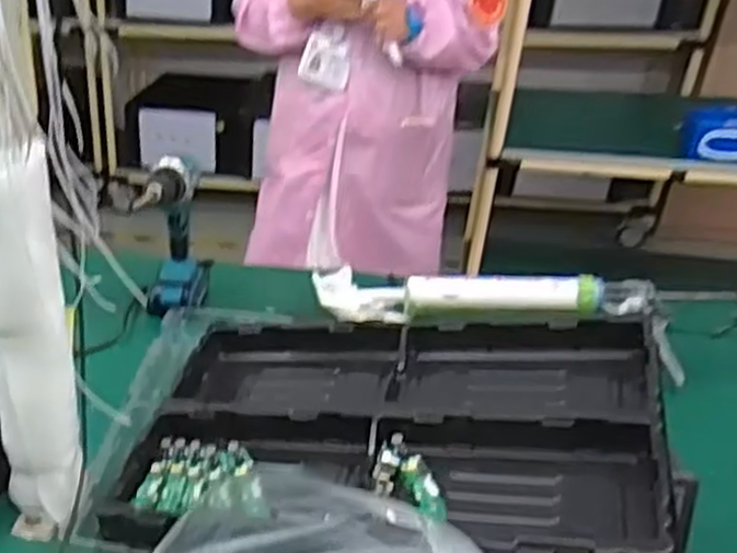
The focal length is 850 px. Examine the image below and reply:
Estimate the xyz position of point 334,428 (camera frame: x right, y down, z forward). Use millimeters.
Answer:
(-33, 145, 806)

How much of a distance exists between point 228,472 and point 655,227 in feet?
7.51

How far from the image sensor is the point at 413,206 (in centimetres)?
174.7

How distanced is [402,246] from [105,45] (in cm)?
152.8

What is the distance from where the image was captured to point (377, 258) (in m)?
1.76

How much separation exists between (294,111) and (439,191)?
0.32m

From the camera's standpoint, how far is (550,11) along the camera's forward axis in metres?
2.66

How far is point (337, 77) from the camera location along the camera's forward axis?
1.65 meters

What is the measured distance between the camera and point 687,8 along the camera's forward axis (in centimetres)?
266.0

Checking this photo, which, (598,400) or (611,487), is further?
(598,400)

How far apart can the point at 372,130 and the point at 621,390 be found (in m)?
0.93

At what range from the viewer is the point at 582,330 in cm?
91.1

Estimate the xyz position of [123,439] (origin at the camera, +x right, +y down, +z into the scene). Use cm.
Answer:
(-24.9, 16.5, 83.0)

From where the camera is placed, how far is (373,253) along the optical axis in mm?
1755

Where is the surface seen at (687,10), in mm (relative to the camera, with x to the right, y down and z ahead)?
(796, -668, 2661)

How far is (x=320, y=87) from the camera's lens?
166.4cm

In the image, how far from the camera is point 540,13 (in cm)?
266.7

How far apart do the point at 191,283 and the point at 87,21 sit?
6.238ft

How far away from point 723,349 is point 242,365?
583 mm
